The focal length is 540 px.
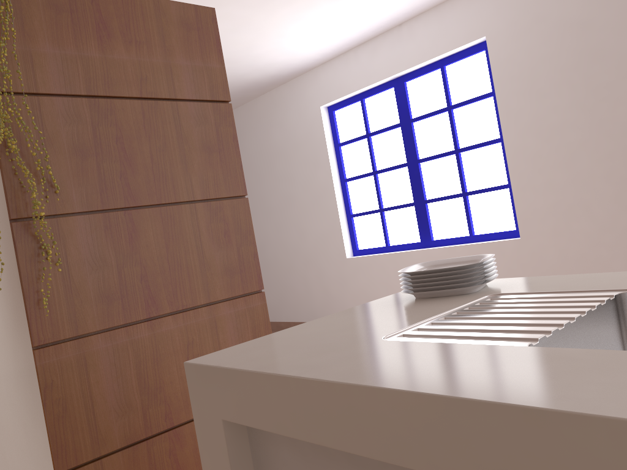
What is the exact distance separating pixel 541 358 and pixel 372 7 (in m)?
3.62

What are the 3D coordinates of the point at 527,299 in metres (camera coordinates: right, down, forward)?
(0.44, 0.13, 1.11)

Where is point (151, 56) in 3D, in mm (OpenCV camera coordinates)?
(-611, -674, 2049)

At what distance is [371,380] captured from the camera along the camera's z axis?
2.36 ft

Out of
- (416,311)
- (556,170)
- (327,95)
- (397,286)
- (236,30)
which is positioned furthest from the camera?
(327,95)

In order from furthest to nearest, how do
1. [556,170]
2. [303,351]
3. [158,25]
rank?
1. [556,170]
2. [158,25]
3. [303,351]

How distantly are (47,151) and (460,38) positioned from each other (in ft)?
10.2

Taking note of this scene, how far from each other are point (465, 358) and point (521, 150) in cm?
328

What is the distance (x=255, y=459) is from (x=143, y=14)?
1709mm

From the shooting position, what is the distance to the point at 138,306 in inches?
75.1

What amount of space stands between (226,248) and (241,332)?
34 cm

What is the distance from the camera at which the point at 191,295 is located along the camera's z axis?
2.05 meters

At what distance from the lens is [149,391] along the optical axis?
1.90 m

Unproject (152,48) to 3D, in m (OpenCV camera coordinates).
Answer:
(-0.61, -0.71, 2.05)

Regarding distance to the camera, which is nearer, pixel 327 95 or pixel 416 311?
pixel 416 311

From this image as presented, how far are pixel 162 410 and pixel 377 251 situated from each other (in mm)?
3210

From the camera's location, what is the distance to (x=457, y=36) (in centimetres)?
394

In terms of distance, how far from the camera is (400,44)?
430 centimetres

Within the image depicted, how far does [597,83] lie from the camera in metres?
3.30

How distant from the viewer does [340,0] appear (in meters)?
3.64

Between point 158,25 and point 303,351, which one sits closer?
point 303,351

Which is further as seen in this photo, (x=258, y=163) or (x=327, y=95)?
(x=258, y=163)

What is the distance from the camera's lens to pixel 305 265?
5.50m
